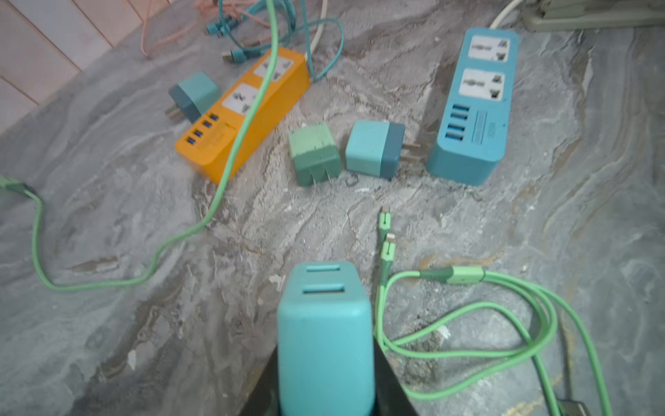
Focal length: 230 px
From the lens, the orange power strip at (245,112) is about 22 centimeters away.
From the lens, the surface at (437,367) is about 15 centimeters away.
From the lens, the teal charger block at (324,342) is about 6 centimeters away.
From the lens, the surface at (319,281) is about 7 centimeters away.
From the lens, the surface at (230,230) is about 20 centimeters away.
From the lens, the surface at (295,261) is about 19 centimeters away.
